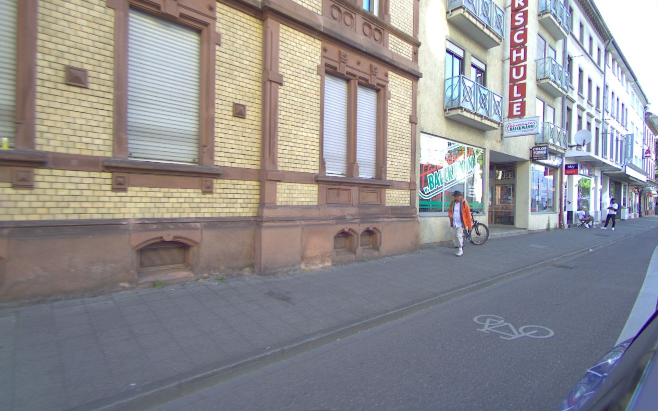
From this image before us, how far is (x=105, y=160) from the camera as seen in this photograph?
177 inches

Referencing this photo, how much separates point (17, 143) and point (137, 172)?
4.20 ft

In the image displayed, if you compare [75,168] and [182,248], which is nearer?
[75,168]

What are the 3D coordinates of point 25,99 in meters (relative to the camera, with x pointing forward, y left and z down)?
(4.02, 3.54, -1.16)

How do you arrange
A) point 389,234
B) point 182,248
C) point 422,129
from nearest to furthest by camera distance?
point 182,248
point 389,234
point 422,129

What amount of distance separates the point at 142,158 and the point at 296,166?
2.60 meters

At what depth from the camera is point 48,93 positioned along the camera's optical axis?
4161 mm

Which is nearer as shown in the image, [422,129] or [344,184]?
[344,184]

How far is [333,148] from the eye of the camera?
24.1 feet

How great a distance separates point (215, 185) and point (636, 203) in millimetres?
45828

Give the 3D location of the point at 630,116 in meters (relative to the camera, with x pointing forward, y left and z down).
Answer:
(32.46, -29.18, -7.82)

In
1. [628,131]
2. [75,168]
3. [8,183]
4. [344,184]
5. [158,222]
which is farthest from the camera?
[628,131]

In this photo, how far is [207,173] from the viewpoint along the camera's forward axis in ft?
17.8

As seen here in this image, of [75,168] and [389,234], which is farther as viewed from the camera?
[389,234]

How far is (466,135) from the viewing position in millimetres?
11252

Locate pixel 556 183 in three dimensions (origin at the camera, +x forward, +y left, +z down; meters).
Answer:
(18.30, -12.45, -0.96)

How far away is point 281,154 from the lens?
247 inches

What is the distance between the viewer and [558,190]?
59.4ft

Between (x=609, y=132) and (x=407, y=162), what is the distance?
26820 mm

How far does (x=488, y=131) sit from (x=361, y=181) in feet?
23.9

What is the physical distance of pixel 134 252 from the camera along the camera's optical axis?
492 centimetres

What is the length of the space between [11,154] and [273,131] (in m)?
3.53

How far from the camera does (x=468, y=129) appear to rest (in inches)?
447
